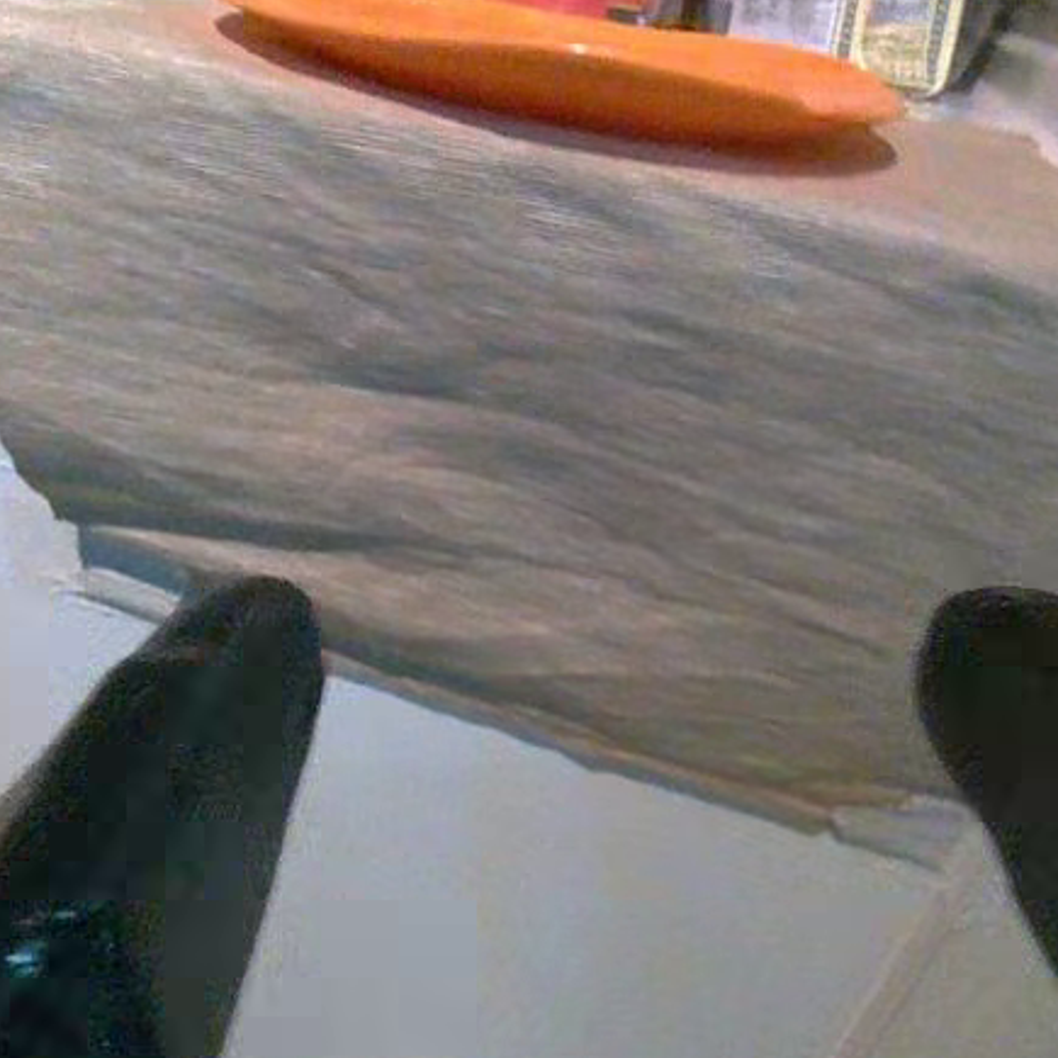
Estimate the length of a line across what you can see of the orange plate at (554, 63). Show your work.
True size: about 18.0 cm
Endpoints: (223, 2), (874, 122)
Size in the image = sqrt((874 - 223)^2 + (122 - 2)^2) = 662 px
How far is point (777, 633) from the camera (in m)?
0.285
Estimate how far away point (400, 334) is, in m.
0.265
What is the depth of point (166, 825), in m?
0.064
